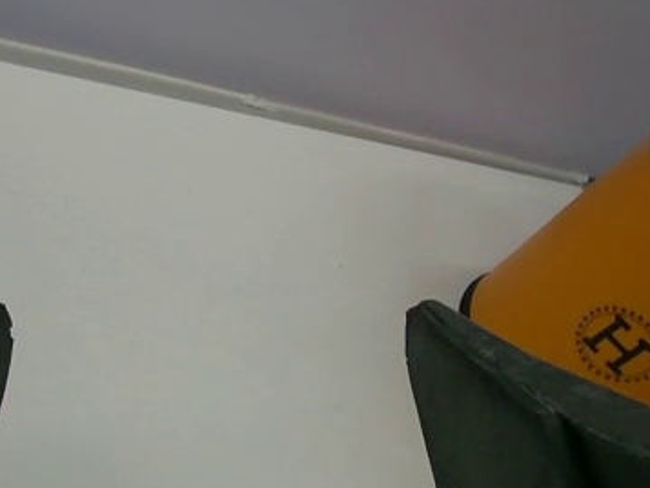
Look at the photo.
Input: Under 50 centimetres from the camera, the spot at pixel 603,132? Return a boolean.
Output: false
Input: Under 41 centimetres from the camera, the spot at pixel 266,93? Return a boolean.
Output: false
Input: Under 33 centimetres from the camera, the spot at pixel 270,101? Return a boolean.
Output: false
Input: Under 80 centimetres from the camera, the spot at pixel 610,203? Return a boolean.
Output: true
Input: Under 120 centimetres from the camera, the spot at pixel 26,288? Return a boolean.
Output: true
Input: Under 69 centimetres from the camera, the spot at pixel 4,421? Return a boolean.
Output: true
